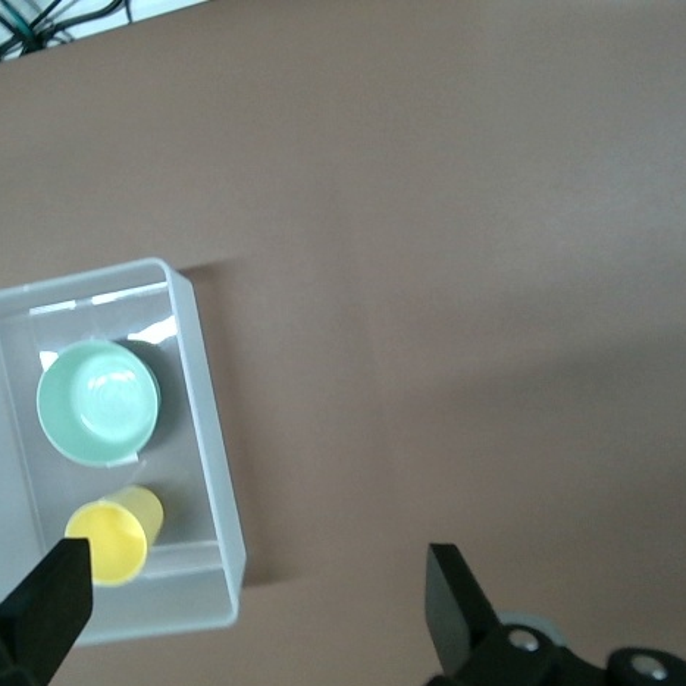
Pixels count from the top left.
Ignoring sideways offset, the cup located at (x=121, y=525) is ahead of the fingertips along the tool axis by 13.6 inches.
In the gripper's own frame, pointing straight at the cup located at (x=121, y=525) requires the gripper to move down.
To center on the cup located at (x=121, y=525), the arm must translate left.
